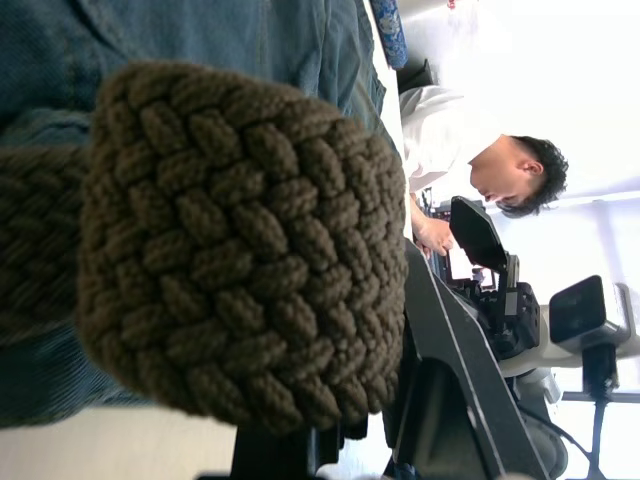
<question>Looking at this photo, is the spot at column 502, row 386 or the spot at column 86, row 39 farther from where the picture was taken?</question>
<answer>the spot at column 86, row 39</answer>
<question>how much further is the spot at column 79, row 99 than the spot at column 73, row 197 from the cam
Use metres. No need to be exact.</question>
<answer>0.08 metres</answer>
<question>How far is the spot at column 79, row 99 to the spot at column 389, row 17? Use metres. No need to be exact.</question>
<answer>0.63 metres</answer>
